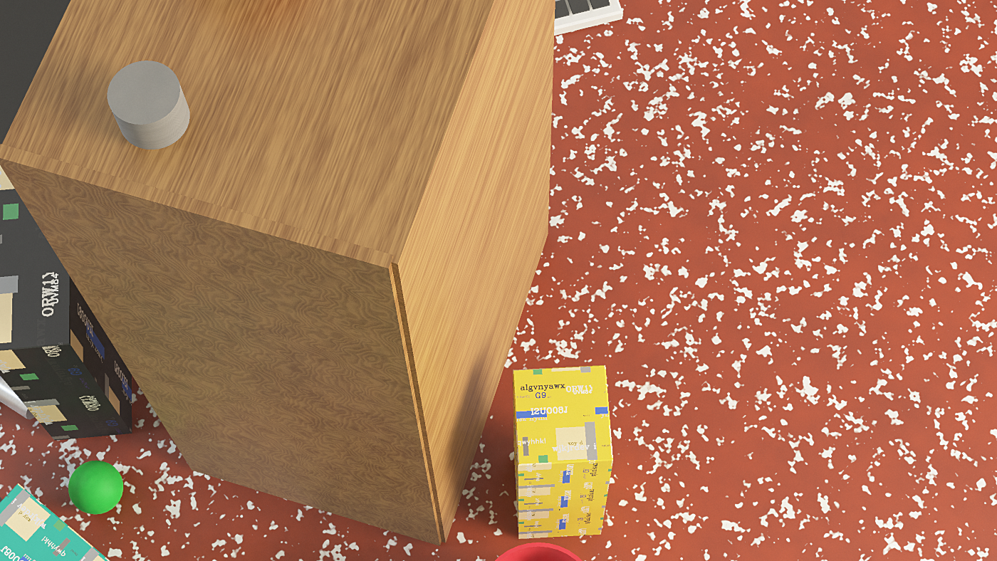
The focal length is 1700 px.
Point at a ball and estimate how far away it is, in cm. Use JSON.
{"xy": [95, 487], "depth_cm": 133.3}
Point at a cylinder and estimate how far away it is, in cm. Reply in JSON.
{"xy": [149, 105], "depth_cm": 84.6}
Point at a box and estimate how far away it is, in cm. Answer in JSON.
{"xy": [561, 450], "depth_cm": 117.1}
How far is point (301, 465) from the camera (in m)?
1.255
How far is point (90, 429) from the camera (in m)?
1.375
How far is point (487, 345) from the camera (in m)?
1.268
